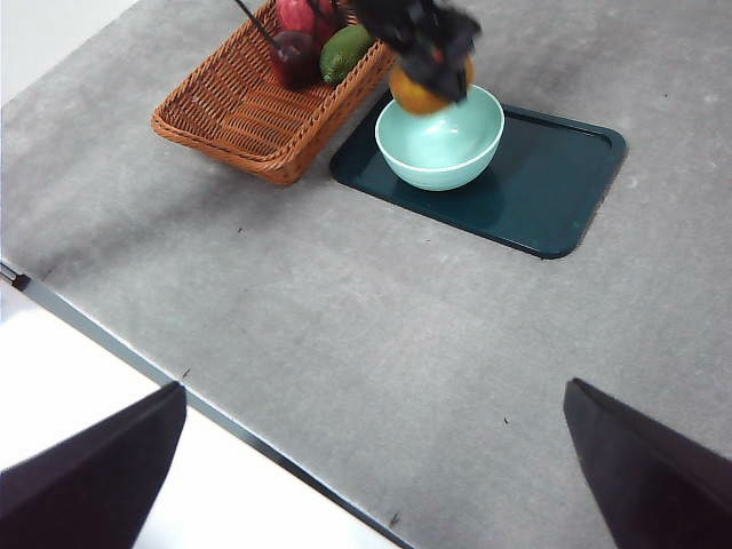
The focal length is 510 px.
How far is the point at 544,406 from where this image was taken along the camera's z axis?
0.39m

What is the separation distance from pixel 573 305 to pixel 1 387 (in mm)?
517

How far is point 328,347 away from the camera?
44.2cm

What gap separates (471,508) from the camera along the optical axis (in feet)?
1.17

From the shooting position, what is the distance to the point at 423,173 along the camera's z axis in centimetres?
46.6

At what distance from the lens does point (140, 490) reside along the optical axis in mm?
103

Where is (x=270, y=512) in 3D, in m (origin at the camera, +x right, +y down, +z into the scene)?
(-0.076, 0.175, 0.378)

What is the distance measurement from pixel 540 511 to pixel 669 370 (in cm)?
14.4

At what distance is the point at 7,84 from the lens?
736mm

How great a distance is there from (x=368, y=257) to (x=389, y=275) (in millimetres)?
29

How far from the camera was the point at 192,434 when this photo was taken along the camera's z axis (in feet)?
1.39

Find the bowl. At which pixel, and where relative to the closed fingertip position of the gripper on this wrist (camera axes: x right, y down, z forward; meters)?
(440,144), offset (0.067, -0.163, 0.412)

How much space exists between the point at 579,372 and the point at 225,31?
2.172 ft

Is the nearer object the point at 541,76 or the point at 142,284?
the point at 142,284

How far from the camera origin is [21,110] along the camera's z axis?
28.34 inches

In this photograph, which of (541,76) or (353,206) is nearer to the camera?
(353,206)

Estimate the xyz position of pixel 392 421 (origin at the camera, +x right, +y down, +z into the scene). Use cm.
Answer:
(1.4, 11.5, 39.9)

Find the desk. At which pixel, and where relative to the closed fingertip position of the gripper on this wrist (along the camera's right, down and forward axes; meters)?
(343, 320), offset (-0.029, 0.013, 0.330)

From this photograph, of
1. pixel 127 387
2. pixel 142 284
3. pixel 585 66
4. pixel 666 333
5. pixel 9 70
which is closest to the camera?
pixel 666 333
